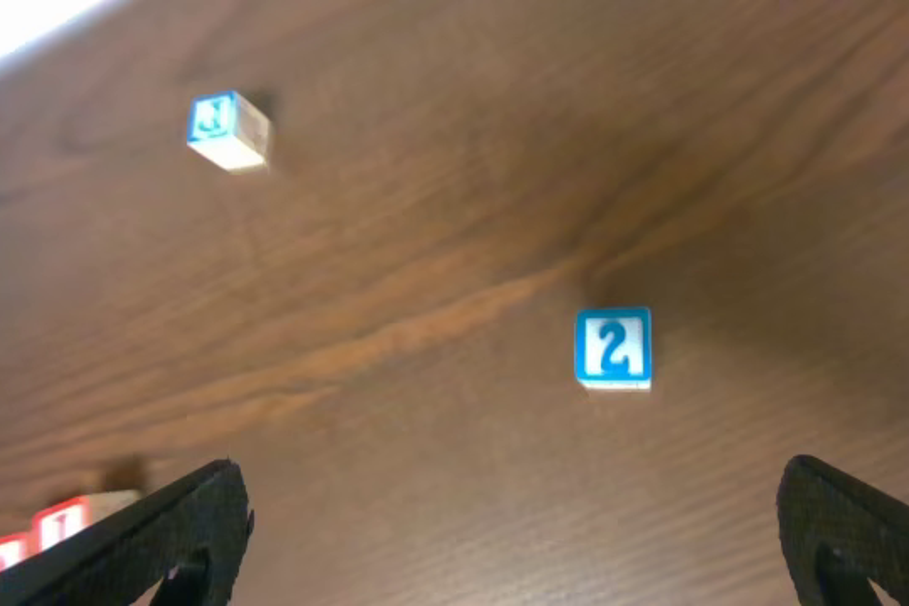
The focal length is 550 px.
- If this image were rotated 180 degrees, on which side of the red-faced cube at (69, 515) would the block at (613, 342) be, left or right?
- Left
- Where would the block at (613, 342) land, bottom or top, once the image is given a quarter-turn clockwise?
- Bottom
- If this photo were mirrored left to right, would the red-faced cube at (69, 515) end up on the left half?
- No
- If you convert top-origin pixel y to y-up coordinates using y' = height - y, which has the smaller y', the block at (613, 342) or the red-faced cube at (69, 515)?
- The red-faced cube
